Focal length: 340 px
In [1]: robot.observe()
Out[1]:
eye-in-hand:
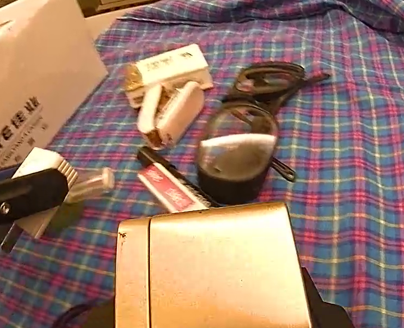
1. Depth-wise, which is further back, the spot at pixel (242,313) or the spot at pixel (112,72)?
The spot at pixel (112,72)
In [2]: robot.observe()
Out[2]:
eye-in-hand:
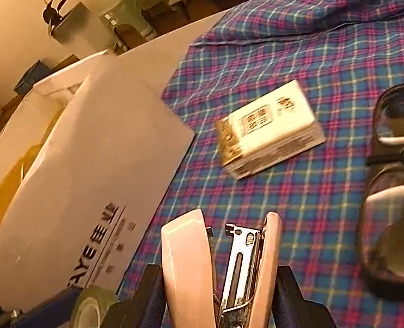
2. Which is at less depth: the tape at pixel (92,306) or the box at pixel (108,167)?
The tape
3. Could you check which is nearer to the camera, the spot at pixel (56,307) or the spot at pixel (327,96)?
The spot at pixel (56,307)
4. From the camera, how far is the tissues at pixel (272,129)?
~0.227 metres
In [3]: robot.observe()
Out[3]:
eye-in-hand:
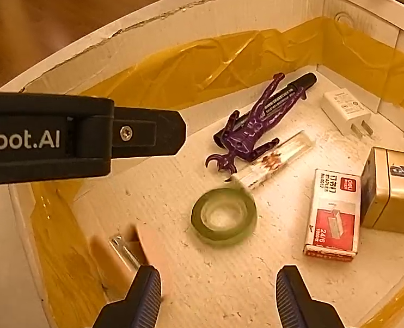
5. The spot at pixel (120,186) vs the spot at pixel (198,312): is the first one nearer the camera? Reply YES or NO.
NO
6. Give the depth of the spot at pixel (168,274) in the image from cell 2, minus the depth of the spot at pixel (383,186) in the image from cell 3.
-0.093 metres
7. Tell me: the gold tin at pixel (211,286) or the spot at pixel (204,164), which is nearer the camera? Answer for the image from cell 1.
The gold tin at pixel (211,286)
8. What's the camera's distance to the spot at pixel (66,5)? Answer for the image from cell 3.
~1.860 metres
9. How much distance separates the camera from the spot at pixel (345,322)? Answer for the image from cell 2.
~0.152 metres
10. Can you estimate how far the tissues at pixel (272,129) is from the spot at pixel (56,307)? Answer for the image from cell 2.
~0.177 metres
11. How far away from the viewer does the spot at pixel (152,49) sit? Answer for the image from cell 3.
~0.229 metres
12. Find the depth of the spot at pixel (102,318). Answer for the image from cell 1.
~0.085 metres
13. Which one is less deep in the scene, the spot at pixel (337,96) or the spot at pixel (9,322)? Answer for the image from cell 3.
The spot at pixel (9,322)
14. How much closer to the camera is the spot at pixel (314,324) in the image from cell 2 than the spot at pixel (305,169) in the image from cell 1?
0.127 metres
